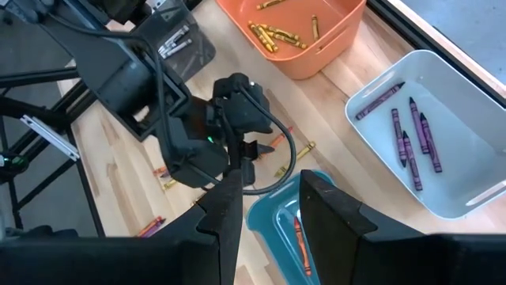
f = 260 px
Does steering the gripper right carry it away from the yellow crayon @ [310, 146]? Write 1 for yes and 0 for no. 0
Which vertical direction in the image is the orange-red crayon @ [303, 252] from the yellow crayon @ [310, 146]? Answer up or down. Down.
If the white bin @ [466, 118] were picked up and set down at the orange-red crayon @ [303, 252], which way would it have moved across the image: left or right? Left.
Moving the orange-red crayon @ [303, 252] toward the white bin @ [466, 118]: up or down, as seen in the picture? Up.
Will moving the gripper forward by 30 in overshoot the yellow crayon @ [310, 146] at the fingertips? Write 1 for yes and 0 for no. 1
